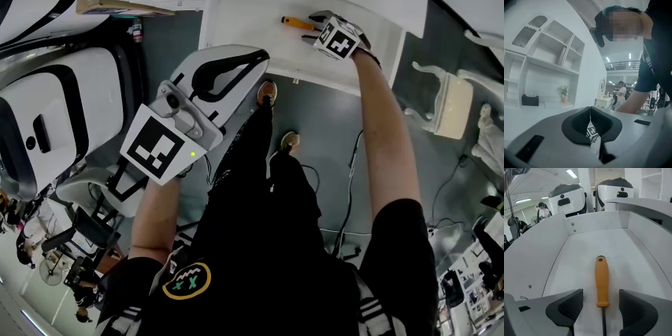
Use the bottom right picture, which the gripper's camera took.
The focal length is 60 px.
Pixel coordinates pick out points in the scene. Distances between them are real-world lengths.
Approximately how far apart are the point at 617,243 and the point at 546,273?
0.225 metres

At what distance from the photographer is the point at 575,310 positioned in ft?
0.231

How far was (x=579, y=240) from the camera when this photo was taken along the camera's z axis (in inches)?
10.29

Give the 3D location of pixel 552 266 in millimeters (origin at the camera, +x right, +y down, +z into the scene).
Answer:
(-108, 42, 186)

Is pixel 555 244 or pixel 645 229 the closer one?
pixel 645 229

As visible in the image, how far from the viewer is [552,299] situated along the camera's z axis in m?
0.058

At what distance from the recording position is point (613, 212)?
240 millimetres

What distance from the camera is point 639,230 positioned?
0.177m

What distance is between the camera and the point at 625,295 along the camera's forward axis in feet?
0.197

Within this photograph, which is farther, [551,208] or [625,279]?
[551,208]

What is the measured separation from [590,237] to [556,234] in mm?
128

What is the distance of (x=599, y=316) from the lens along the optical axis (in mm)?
76

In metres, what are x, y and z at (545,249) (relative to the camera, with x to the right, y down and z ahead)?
(-0.118, -0.007, 0.171)

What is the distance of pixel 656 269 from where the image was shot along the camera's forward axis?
9.6cm

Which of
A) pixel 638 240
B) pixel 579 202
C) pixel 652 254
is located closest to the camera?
pixel 652 254

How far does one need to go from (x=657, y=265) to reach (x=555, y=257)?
296mm

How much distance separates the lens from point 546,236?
0.180 metres

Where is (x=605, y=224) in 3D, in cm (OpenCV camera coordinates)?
(7.4, -12.5, 27.7)

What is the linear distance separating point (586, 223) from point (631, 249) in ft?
0.715

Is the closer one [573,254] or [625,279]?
[625,279]

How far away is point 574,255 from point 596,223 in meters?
0.175

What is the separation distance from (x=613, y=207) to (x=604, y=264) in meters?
0.308

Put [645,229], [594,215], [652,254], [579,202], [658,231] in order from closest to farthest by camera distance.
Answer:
[658,231] → [652,254] → [645,229] → [594,215] → [579,202]
